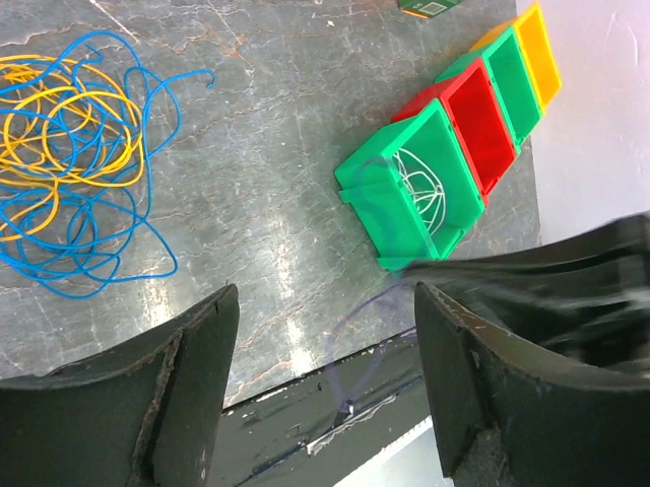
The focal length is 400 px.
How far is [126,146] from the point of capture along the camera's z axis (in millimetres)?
275

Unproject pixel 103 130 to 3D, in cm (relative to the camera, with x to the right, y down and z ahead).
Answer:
(-15.8, -7.9, 27.2)

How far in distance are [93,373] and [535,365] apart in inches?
3.22

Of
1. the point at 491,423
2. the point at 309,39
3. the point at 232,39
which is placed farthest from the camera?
the point at 309,39

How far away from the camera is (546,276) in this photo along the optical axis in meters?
0.202

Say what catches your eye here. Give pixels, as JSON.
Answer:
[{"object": "white cable", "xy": [421, 187]}]

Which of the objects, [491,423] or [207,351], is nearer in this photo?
[491,423]

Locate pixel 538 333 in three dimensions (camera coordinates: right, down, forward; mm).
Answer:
(112, 48, 213)

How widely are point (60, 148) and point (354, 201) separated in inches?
9.84

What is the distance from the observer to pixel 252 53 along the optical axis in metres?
0.355

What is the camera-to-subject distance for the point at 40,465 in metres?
0.052

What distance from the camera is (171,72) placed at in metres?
0.306

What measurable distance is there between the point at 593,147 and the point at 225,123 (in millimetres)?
689

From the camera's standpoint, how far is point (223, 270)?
328 millimetres

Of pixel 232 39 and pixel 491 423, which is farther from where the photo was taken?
pixel 232 39

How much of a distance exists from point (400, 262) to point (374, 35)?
0.890ft

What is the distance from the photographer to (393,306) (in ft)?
1.529

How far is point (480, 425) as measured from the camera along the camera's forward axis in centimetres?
8.5
